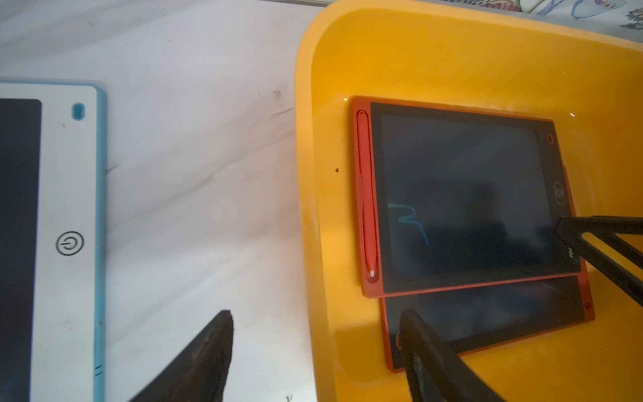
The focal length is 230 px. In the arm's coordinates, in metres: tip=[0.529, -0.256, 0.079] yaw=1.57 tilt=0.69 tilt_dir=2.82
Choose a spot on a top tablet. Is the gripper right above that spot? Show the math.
Top tablet: pixel (463, 198)
Spot straight below the gripper: (318, 323)
Gap right in the image ≈ 0.139 m
Gap up in the image ≈ 0.064 m
Image right, in the arm's axes = (cos(yaw), sin(yaw)) = (cos(1.57), sin(1.57)) = (0.001, 1.000)
Image up, in the arm's axes = (-sin(yaw), cos(yaw)) = (-1.000, 0.001)
Move = gap right × image right + gap up × image up = 0.139 × (0.001, 1.000) + 0.064 × (-1.000, 0.001) = (-0.064, 0.139) m
Target = tip + move = (0.529, -0.256) + (-0.064, 0.139) = (0.465, -0.117) m
Length of the move = √((-0.064)² + 0.139²) = 0.153 m
Lined up (within 0.02 m)? 0.153 ≥ 0.02, so no
